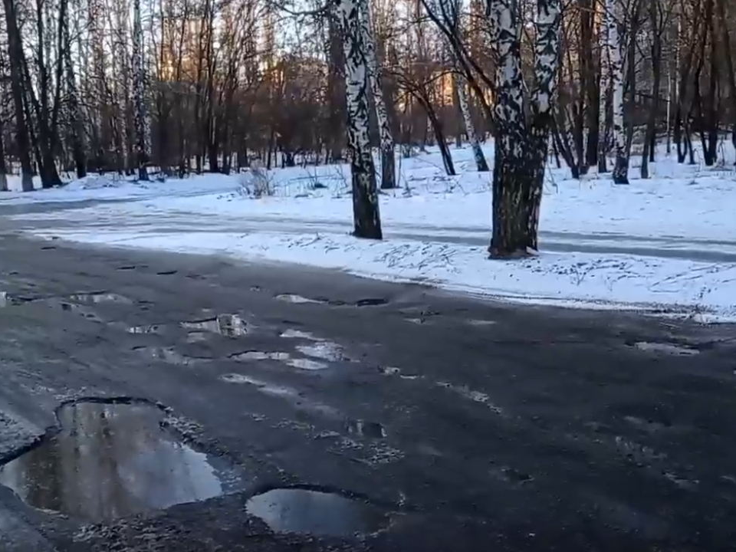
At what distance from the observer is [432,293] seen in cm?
1089

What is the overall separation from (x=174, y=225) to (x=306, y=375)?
1448cm

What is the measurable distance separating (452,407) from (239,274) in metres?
7.28

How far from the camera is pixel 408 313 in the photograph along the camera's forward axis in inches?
378

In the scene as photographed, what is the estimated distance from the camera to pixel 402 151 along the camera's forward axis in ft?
165

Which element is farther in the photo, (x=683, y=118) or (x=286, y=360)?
(x=683, y=118)

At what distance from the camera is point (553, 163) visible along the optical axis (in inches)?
1512

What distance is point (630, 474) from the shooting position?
482 centimetres

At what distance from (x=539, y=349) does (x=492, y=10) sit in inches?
242

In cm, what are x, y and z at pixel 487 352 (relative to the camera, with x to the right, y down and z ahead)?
(110, 70, 766)

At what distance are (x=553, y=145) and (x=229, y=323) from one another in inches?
1068

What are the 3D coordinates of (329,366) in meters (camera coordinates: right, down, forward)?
(-0.34, 0.80, 7.34)

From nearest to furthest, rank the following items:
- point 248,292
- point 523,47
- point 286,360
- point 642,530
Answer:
1. point 642,530
2. point 286,360
3. point 248,292
4. point 523,47

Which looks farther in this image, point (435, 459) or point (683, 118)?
point (683, 118)

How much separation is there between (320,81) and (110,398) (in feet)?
132

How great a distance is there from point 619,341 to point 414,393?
8.33 ft

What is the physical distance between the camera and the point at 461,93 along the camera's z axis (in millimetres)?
37746

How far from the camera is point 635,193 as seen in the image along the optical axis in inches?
821

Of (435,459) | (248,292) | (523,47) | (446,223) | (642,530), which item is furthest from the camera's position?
(523,47)

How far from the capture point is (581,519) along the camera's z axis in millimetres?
4253

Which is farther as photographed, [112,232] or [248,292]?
[112,232]

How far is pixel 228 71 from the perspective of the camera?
4816 cm

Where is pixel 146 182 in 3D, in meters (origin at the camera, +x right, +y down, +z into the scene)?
(-10.28, -4.33, 38.34)
